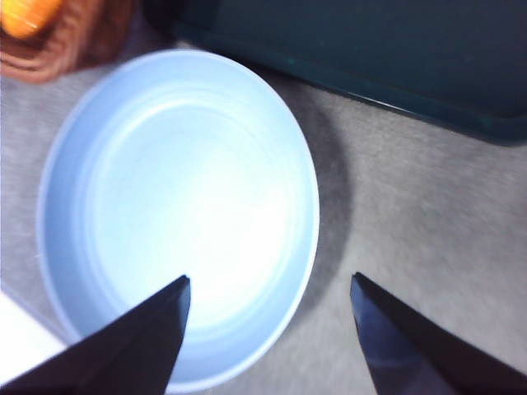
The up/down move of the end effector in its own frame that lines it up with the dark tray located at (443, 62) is 67 mm up.
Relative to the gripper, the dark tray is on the right.
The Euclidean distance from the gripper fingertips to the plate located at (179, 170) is 144 mm.
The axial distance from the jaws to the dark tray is 98 mm.
